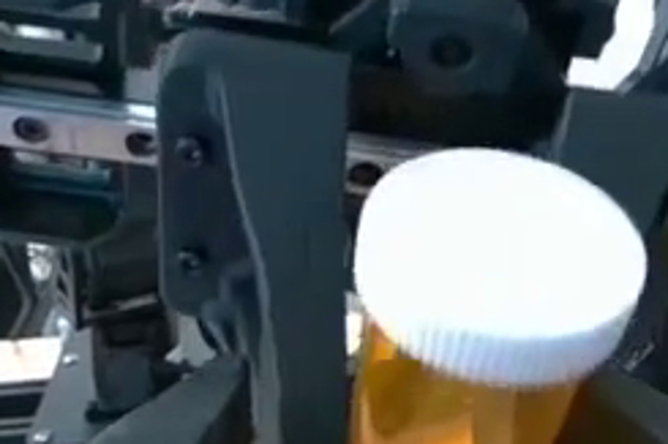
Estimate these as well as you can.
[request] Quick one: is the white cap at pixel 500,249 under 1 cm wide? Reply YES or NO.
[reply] NO
